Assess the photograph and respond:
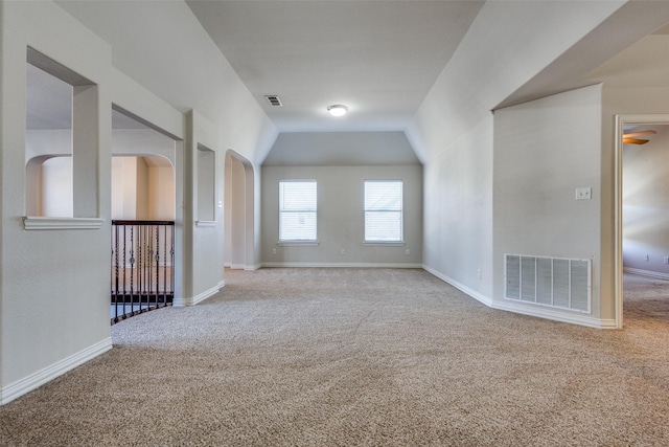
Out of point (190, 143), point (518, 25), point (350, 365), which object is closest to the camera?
point (350, 365)

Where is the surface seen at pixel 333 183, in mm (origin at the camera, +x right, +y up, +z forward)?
(-12, 946, 7832)

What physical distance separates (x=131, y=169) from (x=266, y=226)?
3.55 metres

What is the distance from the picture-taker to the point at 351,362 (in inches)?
95.0

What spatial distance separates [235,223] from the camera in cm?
790

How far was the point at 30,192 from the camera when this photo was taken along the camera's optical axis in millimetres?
7387

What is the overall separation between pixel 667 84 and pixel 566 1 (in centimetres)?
187

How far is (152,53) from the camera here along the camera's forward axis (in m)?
3.02

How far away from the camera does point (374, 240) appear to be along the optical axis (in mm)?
7816

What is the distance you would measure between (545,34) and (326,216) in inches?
224

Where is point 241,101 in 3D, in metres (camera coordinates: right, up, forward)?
(-1.41, 1.86, 5.01)

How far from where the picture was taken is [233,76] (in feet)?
14.4

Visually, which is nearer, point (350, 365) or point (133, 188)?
point (350, 365)

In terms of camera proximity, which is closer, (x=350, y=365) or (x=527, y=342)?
(x=350, y=365)

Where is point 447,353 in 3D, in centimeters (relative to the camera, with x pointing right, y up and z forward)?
(90, -102, 260)

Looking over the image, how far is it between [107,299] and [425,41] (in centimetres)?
400

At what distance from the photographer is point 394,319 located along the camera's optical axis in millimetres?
3518

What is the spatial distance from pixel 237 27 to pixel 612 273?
450 cm

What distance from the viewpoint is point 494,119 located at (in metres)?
4.00

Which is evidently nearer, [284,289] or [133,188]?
[284,289]

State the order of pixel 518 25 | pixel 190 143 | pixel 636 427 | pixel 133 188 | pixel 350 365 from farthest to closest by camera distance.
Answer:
pixel 133 188 > pixel 190 143 > pixel 518 25 > pixel 350 365 > pixel 636 427

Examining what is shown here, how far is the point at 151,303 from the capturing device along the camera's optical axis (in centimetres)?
480

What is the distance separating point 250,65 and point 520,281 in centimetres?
421
